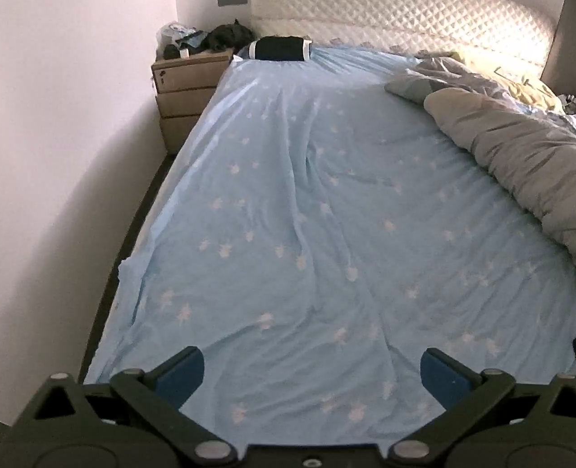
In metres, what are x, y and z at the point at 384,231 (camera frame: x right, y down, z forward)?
(0.190, -0.006, 0.649)

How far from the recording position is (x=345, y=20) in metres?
1.45

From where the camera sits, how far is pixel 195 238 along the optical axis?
65.3cm

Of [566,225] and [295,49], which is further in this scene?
[295,49]

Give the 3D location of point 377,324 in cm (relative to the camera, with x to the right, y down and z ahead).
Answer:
(14.2, 14.3, 51.1)

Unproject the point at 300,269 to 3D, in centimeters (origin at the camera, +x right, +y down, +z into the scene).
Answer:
(2.2, 6.2, 59.0)

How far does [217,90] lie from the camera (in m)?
1.20

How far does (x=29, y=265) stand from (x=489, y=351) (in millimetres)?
1129

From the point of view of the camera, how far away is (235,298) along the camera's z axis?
1.838ft

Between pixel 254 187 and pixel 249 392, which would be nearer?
pixel 249 392

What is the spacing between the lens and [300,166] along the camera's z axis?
2.630ft

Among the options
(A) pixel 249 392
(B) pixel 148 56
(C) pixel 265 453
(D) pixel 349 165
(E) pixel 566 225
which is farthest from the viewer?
(B) pixel 148 56

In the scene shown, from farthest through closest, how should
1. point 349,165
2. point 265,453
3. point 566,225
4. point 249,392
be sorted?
1. point 349,165
2. point 566,225
3. point 249,392
4. point 265,453

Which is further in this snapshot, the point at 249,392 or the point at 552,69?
the point at 552,69

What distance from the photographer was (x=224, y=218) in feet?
2.26

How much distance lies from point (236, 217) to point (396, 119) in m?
0.64

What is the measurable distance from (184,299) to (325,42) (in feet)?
5.04

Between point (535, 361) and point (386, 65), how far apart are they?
1.39 meters

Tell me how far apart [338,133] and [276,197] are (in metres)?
0.32

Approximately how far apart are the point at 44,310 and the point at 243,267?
2.353 ft

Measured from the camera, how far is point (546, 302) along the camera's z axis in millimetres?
515

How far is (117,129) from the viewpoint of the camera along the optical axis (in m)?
1.19

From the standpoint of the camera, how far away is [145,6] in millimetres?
1195
